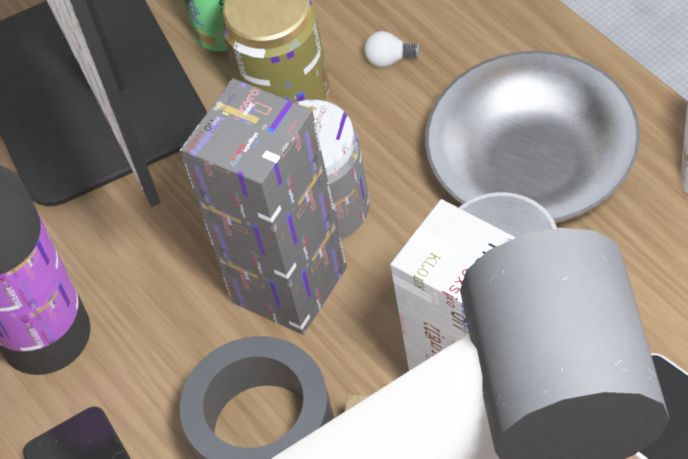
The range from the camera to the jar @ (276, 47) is 134 cm.
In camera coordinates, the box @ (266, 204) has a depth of 115 cm.
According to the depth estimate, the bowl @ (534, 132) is 138 cm from the camera.
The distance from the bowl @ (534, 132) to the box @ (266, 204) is 32 cm.
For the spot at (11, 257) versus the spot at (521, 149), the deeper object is the spot at (521, 149).
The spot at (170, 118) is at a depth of 143 cm.
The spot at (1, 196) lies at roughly 115 cm from the camera.
